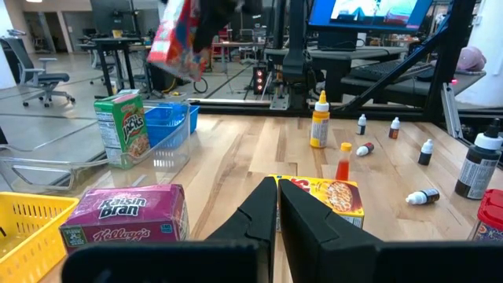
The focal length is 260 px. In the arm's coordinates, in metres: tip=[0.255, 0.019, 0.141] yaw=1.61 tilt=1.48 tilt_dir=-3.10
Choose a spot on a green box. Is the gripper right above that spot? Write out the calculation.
Green box: at (122, 129)
Where the gripper would land: below the picture
Gap right in the picture ≈ -0.249 m
Gap up in the picture ≈ 0.331 m
Picture right, in the arm's axes = (cos(yaw), sin(yaw)) = (cos(1.61), sin(1.61)) = (-0.039, 0.999)
Picture up, in the arm's axes = (-sin(yaw), cos(yaw)) = (-0.999, -0.039)
Move = gap right × picture right + gap up × picture up = -0.249 × (-0.039, 0.999) + 0.331 × (-0.999, -0.039) = (-0.321, -0.262) m
New position = tip + move = (0.255, 0.019) + (-0.321, -0.262) = (-0.066, -0.243) m
Distance to move = √((-0.321)² + (-0.262)²) = 0.414 m
Lined up (within 0.02 m)? 0.414 ≥ 0.02, so no
